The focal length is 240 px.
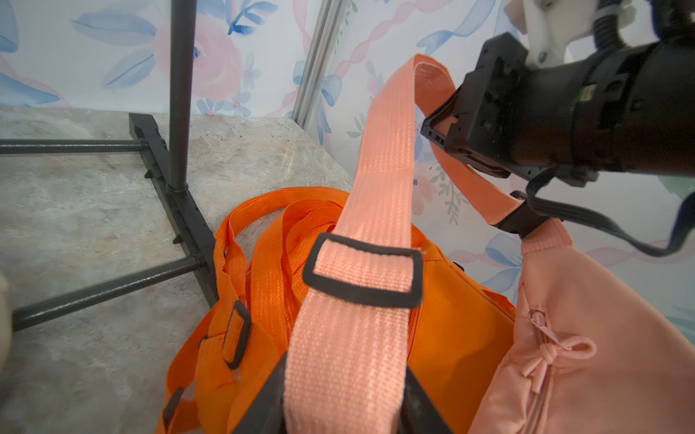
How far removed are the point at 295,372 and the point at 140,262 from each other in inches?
9.52

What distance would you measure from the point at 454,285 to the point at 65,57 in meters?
0.547

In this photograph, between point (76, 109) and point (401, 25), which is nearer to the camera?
point (76, 109)

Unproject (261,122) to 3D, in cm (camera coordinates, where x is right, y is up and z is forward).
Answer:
(-17.2, 19.4, 51.2)

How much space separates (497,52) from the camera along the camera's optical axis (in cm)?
14.2

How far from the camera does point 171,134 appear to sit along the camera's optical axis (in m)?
0.234

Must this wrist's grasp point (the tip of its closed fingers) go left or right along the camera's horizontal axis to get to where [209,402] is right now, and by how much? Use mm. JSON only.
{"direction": "left", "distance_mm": 72}

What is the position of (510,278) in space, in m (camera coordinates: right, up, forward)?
(0.298, -0.096, 0.430)

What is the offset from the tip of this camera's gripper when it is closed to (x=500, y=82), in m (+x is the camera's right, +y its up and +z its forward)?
(0.095, 0.129, 0.052)

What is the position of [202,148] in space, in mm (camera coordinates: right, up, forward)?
(-217, 105, 377)

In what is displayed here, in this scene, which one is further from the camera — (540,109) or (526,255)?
(526,255)

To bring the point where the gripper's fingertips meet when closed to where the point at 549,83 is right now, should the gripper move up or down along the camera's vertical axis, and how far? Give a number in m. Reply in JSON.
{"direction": "up", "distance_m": 0.124}

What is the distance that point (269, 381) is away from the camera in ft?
0.223

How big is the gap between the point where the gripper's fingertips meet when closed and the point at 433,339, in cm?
16.3

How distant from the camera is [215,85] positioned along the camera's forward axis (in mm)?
460

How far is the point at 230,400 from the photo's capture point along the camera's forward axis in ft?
0.431

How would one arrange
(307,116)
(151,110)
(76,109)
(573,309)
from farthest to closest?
(307,116)
(151,110)
(76,109)
(573,309)

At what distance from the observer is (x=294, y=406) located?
0.065 meters

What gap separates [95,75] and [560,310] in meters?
0.598

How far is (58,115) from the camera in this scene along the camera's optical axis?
1.003ft

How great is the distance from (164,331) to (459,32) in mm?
533

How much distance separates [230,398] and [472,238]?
0.447m

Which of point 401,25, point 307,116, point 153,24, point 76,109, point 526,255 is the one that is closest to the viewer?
point 526,255

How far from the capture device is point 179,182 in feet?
0.872

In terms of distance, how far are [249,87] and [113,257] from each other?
0.410m

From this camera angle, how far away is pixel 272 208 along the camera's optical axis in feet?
1.117

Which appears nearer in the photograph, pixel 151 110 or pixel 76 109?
pixel 76 109
